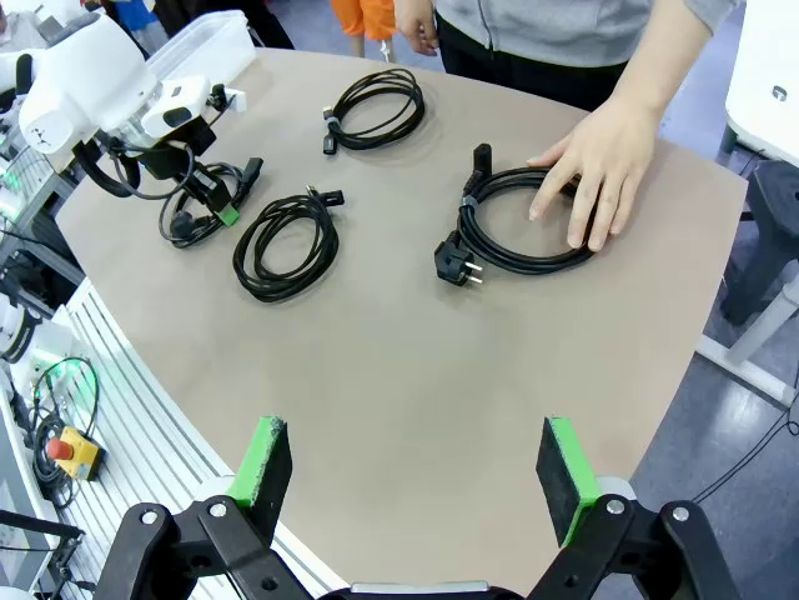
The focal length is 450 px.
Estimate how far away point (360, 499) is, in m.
0.390
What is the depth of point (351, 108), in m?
0.647
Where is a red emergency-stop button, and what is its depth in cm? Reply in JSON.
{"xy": [59, 450], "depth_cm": 59.2}
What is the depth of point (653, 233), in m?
0.422
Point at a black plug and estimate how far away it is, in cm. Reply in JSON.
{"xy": [456, 265], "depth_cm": 44.3}
